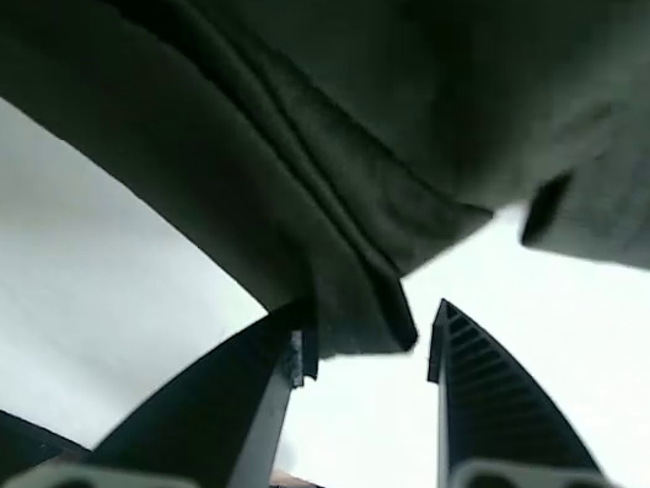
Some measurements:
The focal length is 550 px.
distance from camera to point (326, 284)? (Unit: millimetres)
135 millimetres.
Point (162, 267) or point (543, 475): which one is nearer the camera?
Point (543, 475).
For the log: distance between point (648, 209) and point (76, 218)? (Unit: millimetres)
129 millimetres.
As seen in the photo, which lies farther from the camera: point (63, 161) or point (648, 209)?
Point (63, 161).
